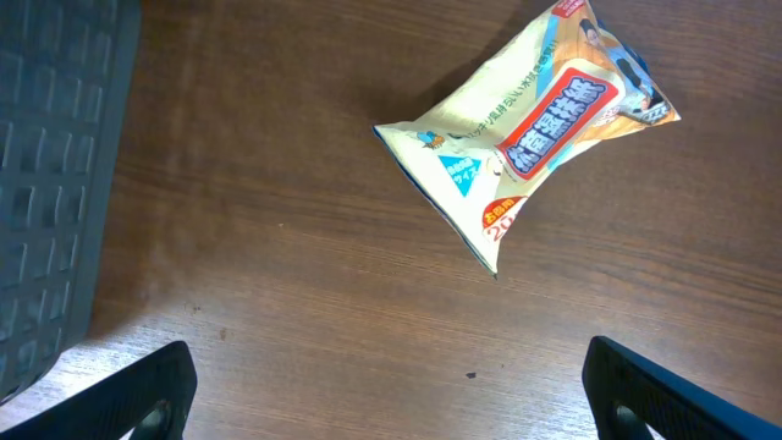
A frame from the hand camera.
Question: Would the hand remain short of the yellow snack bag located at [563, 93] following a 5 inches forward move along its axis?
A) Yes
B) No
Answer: A)

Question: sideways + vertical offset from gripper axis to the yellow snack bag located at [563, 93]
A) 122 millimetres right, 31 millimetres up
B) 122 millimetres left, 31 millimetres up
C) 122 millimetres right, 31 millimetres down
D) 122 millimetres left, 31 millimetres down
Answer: A)

